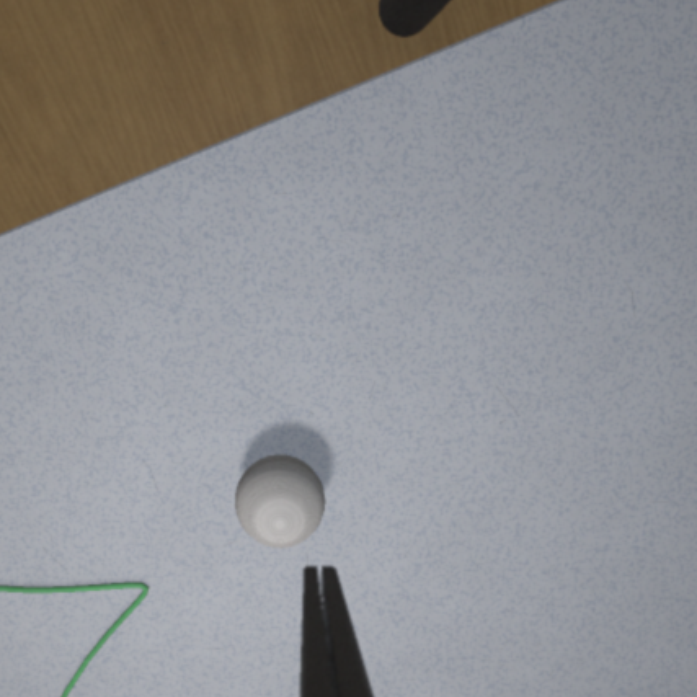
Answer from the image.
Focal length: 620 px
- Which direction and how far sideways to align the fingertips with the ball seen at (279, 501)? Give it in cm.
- 0.6cm left to line up with the ball seen at (279, 501).
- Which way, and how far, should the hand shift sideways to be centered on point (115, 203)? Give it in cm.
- 12.2cm left or so.
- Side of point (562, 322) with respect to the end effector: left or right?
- Pretty sure it's right.
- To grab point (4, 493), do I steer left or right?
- From what I can see, left.
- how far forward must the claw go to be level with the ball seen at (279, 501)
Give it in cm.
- Looks like 26.0cm.
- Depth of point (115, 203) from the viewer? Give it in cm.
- I'd estimate 43.6cm.
